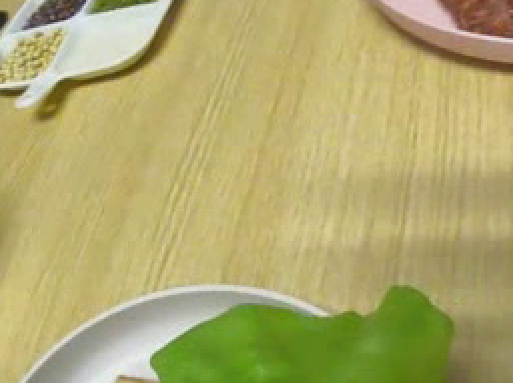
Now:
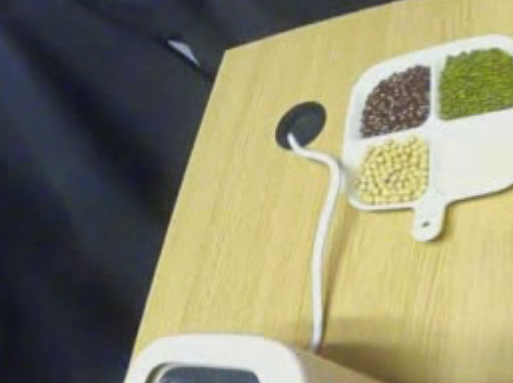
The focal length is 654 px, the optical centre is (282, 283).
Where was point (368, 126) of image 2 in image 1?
[29, 24]
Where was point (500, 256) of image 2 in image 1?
[94, 129]
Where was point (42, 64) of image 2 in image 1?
out of view
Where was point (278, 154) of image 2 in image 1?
out of view
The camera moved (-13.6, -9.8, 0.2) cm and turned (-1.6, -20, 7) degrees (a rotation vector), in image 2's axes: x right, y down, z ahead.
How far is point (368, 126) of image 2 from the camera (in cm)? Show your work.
In image 1: (29, 24)
Lens distortion: too large to triangulate
Depth by eye ≈ 51.9 cm
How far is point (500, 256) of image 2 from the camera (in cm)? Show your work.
In image 1: (94, 129)
Lens distortion: too large to triangulate
Depth by eye ≈ 41.6 cm
